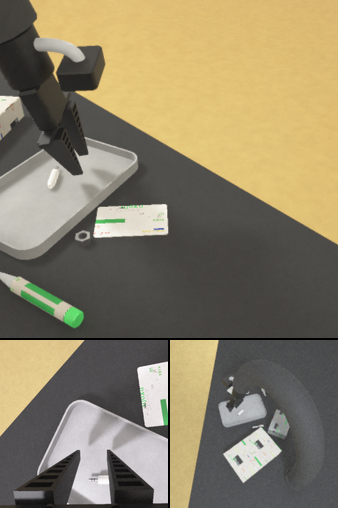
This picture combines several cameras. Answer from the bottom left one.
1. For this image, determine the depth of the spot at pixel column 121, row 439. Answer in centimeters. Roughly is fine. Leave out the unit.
14
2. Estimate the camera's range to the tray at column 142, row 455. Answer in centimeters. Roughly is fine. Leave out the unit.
13
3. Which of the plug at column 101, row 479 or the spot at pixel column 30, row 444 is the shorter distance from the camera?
plug at column 101, row 479
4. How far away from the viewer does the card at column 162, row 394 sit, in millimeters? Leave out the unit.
129
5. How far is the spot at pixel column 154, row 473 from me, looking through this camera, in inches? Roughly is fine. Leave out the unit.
5
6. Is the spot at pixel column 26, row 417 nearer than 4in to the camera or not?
Nope
